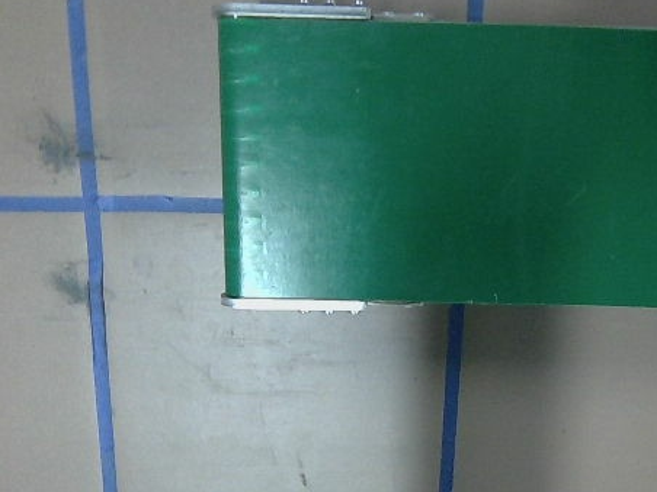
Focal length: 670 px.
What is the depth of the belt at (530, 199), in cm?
35.3
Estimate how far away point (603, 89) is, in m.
0.353
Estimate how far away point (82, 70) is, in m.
0.416
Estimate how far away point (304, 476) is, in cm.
48.2
